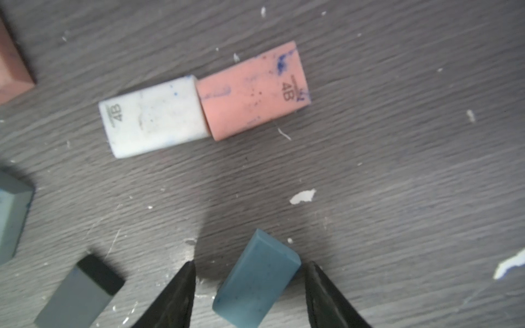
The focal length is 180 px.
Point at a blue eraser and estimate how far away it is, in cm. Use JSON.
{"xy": [268, 263], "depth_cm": 8.4}
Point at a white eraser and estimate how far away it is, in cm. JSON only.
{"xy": [152, 119], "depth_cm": 7.9}
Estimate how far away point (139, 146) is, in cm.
8.0
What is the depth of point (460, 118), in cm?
7.9
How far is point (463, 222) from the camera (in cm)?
8.5
